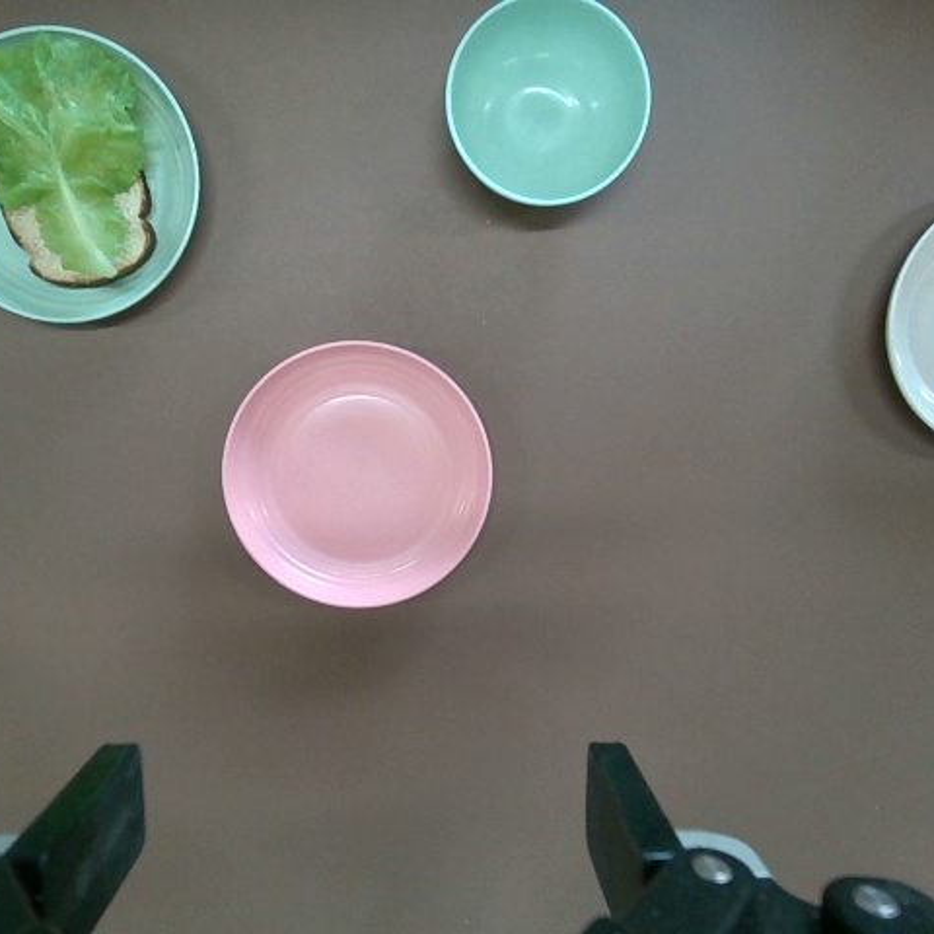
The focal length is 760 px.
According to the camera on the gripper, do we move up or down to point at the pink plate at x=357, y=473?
Up.
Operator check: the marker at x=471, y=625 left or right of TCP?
Can't see any marker.
